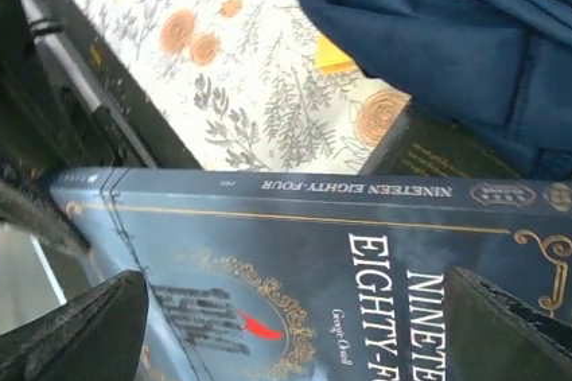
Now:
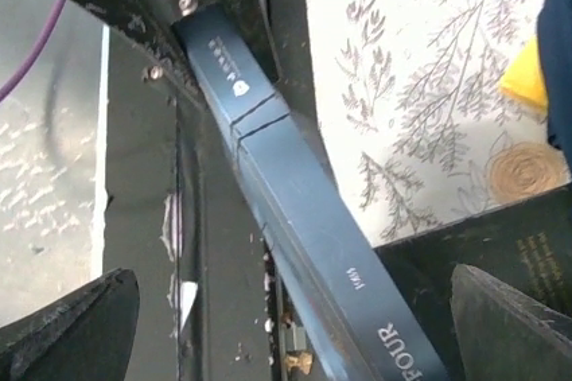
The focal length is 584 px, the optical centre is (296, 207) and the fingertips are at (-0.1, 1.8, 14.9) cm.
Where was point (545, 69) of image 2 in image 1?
[319, 27]
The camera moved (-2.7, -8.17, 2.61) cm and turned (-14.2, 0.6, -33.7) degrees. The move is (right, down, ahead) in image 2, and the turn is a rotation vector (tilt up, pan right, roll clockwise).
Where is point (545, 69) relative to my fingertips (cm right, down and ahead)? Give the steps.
Match in image 1: (319, 27)
Lens distortion: small
Without the rotation = (319, 27) rotated by (14.2, -0.6, 33.7) degrees = (466, -91)
Disparity in y = -91 - 69 = -160 px
Pixels from centre = -91 - 207 = -298 px
Depth = (focal length * move down - pixels from centre * move ahead) / disparity = (584 * (-8.17) - (-298) * 2.61) / (-160) = (-4771.28 - (-777.78)) / (-160) = -3993.5 / (-160) = 25.0 cm
Right of the camera = (x - centre x) * depth / focal length = (545 - 296) * 25.0 / 584 = 10.7 cm
Down from the camera = (y - centre y) * depth / focal length = (69 - 207) * 25.0 / 584 = -5.9 cm
From the fingertips = (right, down, depth) - fingertips = (10.7, -5.9, 25.0) - (-0.1, 1.8, 14.9) = (10.8, -7.7, 10.1) cm
Is that point where the fingertips would close? no
